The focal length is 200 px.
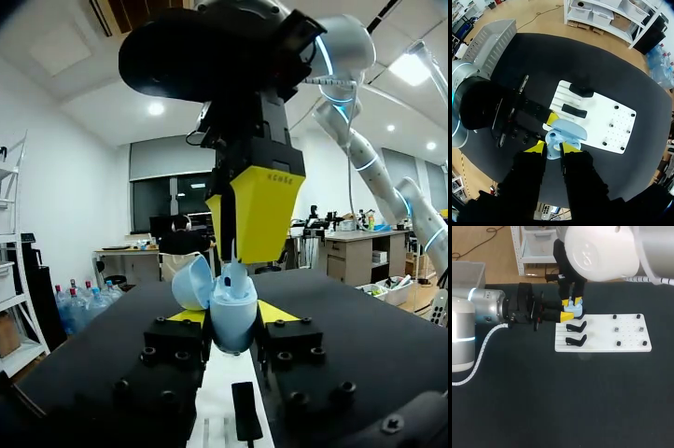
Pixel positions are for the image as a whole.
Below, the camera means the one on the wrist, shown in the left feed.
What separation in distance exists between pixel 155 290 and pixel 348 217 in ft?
8.32

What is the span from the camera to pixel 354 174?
9.298 feet

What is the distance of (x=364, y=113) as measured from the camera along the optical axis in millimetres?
1901

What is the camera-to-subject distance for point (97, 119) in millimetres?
1947

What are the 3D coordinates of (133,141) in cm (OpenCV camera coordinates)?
(-155.3, -141.5, 291.1)

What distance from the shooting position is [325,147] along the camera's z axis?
2.84 metres

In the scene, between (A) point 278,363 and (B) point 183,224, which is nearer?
(A) point 278,363

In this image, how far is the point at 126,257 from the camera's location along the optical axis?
2760 millimetres

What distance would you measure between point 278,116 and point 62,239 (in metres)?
2.48

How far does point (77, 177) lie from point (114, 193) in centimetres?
100.5

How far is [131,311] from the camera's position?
42.1 centimetres

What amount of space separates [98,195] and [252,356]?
3.02m

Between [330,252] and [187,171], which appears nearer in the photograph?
[330,252]

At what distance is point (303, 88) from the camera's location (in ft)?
5.67

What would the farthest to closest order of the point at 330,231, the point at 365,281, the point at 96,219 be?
the point at 96,219, the point at 330,231, the point at 365,281

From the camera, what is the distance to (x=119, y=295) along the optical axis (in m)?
1.58

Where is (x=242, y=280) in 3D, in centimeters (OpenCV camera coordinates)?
(0.9, 2.8, 9.4)

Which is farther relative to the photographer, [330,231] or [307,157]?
[307,157]

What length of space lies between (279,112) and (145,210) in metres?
3.30

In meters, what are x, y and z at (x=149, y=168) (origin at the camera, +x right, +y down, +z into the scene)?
(-1.253, -0.935, 3.060)

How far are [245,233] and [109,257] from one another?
129.08 inches

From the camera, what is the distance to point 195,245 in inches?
77.92

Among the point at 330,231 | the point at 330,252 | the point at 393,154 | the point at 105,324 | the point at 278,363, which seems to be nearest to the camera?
the point at 278,363
